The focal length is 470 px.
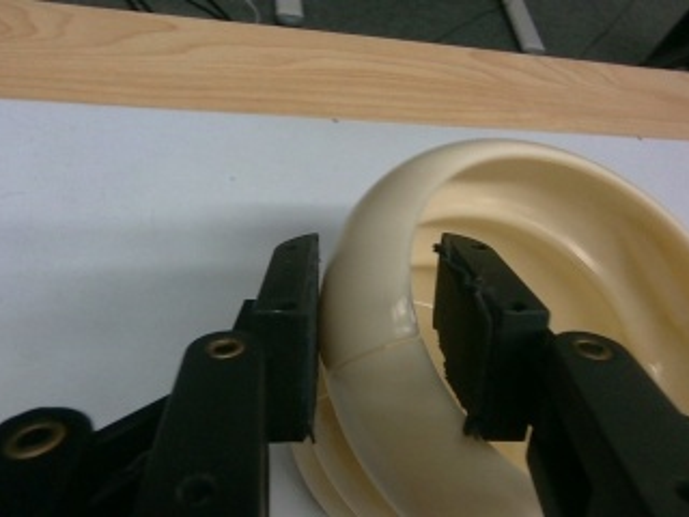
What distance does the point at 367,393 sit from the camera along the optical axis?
81 millimetres

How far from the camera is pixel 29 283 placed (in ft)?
0.546

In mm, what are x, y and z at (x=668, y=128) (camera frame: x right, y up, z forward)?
(239, 96, 347)

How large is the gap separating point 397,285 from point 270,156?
0.150 meters

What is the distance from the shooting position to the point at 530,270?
157 mm

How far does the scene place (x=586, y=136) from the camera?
28.5cm

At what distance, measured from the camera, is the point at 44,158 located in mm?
191

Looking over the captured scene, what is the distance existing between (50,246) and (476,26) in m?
1.546

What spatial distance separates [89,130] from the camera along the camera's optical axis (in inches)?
8.00

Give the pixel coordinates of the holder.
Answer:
(634, 248)

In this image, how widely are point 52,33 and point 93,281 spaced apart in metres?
0.166

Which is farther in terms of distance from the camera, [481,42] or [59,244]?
[481,42]

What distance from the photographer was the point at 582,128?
32.3 cm

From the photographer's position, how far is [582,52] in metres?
1.488

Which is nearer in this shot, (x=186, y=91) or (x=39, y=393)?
(x=39, y=393)

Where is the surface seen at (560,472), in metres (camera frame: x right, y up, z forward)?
(0.029, -0.028, 0.062)

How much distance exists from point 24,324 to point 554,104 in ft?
1.095

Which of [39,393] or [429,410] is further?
[39,393]
